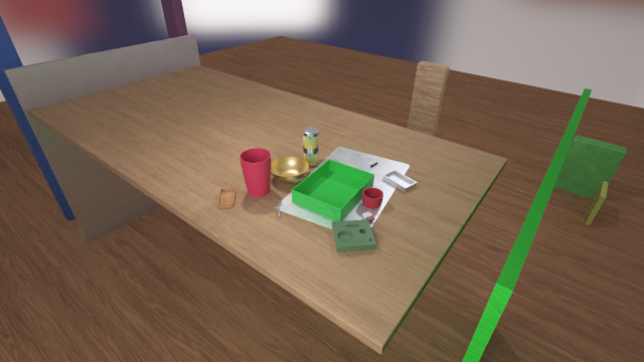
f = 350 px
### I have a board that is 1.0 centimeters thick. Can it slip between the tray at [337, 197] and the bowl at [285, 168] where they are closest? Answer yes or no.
Yes.

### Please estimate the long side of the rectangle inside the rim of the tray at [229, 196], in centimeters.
8.0

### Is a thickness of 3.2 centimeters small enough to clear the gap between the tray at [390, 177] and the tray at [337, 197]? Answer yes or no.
Yes.

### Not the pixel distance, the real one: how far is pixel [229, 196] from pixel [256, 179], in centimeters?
11.4

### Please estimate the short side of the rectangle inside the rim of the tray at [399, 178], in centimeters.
5.0

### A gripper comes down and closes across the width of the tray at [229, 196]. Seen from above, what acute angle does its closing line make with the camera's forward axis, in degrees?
82

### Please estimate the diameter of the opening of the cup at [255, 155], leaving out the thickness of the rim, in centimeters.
8.6

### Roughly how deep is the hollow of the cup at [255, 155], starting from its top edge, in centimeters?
12.8

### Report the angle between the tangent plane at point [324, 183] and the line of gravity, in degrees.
89

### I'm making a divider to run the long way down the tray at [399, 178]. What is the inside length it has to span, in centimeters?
9.1

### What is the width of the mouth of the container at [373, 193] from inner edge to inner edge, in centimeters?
5.4

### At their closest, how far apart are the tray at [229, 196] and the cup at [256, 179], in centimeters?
3.6

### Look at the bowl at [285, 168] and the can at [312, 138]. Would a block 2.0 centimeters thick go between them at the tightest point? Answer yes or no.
Yes.

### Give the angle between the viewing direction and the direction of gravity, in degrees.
56

